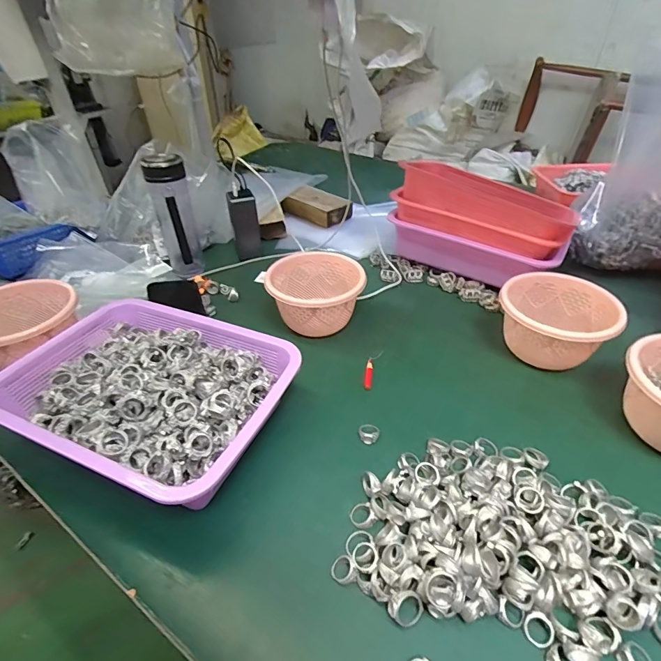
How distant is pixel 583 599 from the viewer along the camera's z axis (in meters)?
0.318

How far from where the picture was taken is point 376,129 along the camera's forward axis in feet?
6.744

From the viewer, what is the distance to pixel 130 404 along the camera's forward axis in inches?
16.55

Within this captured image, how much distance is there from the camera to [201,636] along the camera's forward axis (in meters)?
0.318

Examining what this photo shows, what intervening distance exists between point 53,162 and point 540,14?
80.39 inches

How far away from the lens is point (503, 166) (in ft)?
5.692

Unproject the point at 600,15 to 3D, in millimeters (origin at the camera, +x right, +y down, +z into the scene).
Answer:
(1113, -1297, 1630)

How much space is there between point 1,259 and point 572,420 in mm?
964

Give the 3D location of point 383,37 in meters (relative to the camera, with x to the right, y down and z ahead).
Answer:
(0.233, -1.297, 1.751)

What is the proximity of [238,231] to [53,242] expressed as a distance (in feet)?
1.113

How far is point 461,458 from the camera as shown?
44.0cm

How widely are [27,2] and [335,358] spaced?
85.7 centimetres

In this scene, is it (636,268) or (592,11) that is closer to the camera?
(636,268)

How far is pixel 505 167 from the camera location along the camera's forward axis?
173.2 cm

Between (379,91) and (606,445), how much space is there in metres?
1.925

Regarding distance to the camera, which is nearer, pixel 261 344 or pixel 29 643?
pixel 261 344

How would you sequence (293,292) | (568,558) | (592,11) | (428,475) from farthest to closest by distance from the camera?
1. (592,11)
2. (293,292)
3. (428,475)
4. (568,558)

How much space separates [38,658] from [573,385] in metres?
1.263

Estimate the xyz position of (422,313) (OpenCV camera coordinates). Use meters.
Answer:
(0.156, -0.029, 0.667)

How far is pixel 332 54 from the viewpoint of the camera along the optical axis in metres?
1.678

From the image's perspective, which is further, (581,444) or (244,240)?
(244,240)

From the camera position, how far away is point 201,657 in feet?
1.012

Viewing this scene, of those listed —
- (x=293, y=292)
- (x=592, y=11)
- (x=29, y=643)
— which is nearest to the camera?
(x=293, y=292)
